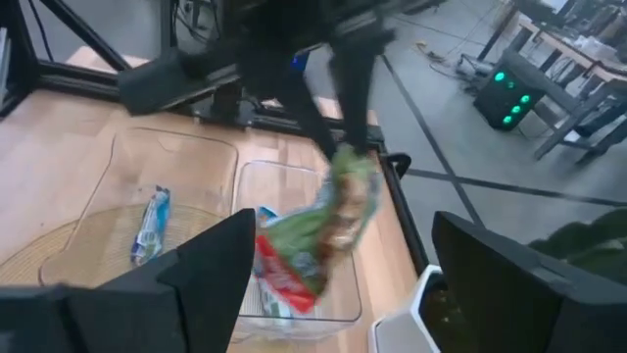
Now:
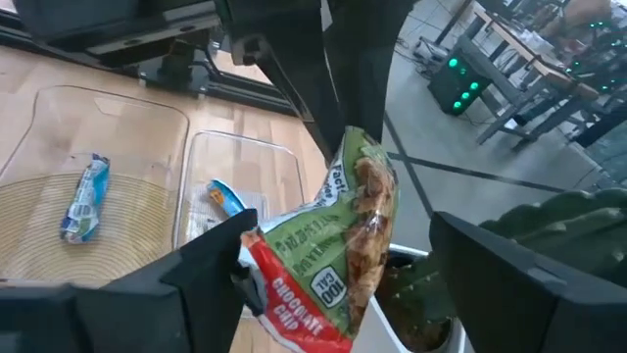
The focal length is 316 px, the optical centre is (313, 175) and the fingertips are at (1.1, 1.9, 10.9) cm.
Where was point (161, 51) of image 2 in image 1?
[209, 95]
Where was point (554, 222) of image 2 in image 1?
[608, 239]
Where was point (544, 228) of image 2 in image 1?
[596, 246]
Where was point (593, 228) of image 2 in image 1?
out of view
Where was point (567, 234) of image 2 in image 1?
[623, 252]
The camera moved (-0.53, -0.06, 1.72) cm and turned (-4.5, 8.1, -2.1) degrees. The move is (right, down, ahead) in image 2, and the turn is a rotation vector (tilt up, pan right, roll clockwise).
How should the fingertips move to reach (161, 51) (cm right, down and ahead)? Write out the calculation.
In image 1: (209, 95)
Lens distortion: small, but there's too little parallax to triangulate reliably
Estimated depth ≈ 14.2 cm
Right of the camera = (x - centre x) × depth / focal length = (161 - 313) × 14.2 / 316 = -6.8 cm
Down from the camera = (y - centre y) × depth / focal length = (51 - 175) × 14.2 / 316 = -5.6 cm
Offset = (right, down, depth) - fingertips = (-6.8, -5.6, 14.2) - (1.1, 1.9, 10.9) = (-7.9, -7.5, 3.3) cm
Between the fingers? no
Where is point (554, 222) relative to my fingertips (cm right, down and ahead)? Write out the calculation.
In image 1: (608, 239)
Lens distortion: small
Without the rotation = (608, 239) rotated by (4.5, -8.1, 2.1) degrees = (529, 217)
Disparity in x = 529 - 554 = -25 px
Pixels from centre = 529 - 313 = 216 px
Depth = (focal length × move right - pixels from centre × move ahead) / disparity = (316 × (-0.53) - 216 × 1.72) / (-25) = (-167.48 - 371.52) / (-25) = -539 / (-25) = 21.6 cm
Right of the camera ≈ 16.7 cm
Down from the camera ≈ 3.3 cm
Offset = (right, down, depth) - fingertips = (16.7, 3.3, 21.6) - (1.1, 1.9, 10.9) = (15.6, 1.4, 10.7) cm
Between the fingers? no
